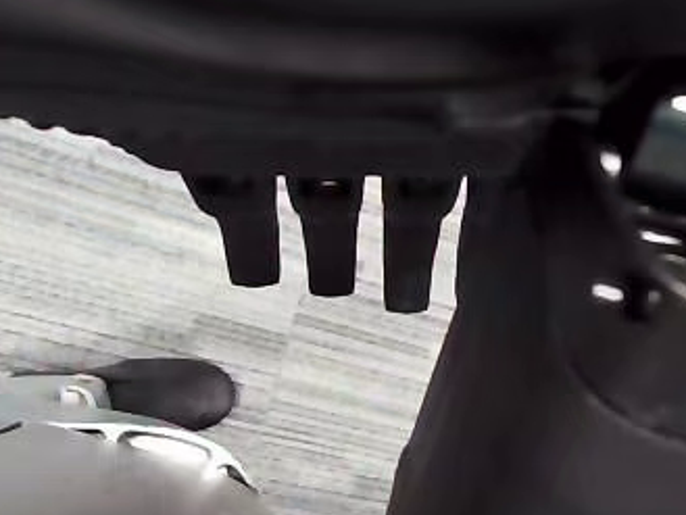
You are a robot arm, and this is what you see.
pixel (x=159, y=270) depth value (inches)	25.4
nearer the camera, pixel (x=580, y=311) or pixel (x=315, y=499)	pixel (x=580, y=311)
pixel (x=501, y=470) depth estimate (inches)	2.4
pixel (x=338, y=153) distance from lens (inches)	2.7
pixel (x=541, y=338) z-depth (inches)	2.3
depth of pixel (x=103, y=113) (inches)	2.6
